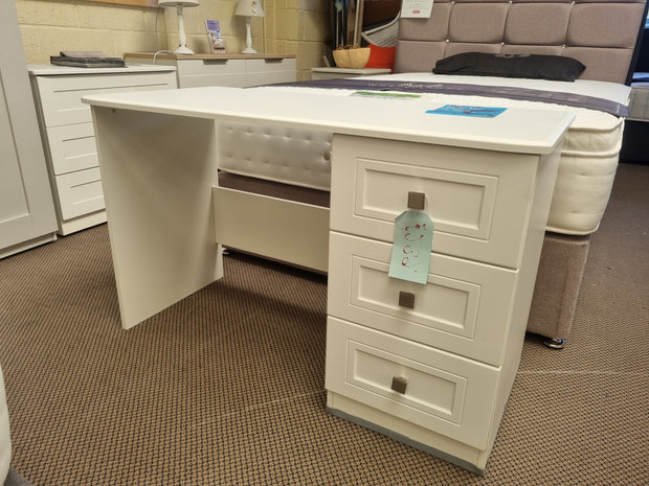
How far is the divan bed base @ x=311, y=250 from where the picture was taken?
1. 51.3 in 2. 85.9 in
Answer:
2. 85.9 in
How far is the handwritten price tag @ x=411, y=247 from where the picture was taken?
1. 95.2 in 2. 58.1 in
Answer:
2. 58.1 in
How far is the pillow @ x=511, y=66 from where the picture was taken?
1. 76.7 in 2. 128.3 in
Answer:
2. 128.3 in
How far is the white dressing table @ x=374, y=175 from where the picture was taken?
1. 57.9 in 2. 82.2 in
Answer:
1. 57.9 in
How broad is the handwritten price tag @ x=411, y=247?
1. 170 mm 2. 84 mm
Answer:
2. 84 mm
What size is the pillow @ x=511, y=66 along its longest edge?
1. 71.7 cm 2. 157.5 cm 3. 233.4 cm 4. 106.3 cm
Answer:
1. 71.7 cm
